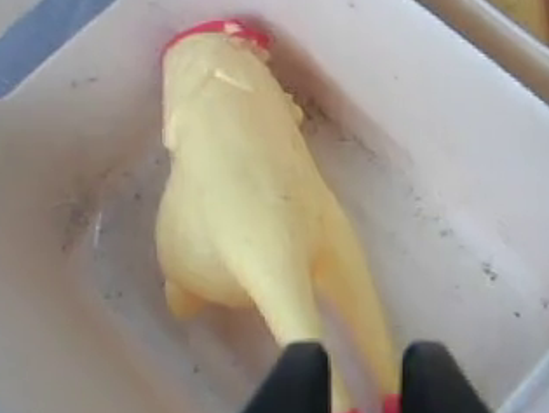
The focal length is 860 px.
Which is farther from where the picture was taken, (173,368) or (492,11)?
(173,368)

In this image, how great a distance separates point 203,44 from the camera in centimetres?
37.0

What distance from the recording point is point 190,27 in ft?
1.315

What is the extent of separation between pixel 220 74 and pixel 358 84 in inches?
2.31

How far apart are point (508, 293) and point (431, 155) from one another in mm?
70

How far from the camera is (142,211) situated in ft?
1.430

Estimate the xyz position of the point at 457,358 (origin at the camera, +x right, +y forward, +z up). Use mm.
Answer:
(80, 372, -66)

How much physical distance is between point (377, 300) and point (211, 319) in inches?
3.27

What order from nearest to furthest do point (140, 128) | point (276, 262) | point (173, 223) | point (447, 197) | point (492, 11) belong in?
point (492, 11) < point (276, 262) < point (173, 223) < point (447, 197) < point (140, 128)

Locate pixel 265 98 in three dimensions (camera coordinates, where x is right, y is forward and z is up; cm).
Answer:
(-0.4, 35.9, 4.5)

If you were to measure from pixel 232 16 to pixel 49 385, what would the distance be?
7.09 inches

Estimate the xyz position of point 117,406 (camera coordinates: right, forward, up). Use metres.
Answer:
(-0.059, 0.340, -0.076)

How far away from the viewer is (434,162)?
369 millimetres

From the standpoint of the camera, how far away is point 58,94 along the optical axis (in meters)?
0.385

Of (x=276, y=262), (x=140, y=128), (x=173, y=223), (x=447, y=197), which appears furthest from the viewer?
(x=140, y=128)

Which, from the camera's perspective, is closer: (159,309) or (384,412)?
(384,412)

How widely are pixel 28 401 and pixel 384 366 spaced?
0.142m

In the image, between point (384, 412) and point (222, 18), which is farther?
point (222, 18)

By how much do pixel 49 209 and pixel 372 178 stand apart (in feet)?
0.492

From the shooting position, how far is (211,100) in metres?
0.353

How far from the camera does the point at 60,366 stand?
32.4 centimetres

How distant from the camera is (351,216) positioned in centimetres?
40.8

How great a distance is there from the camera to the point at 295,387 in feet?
0.330
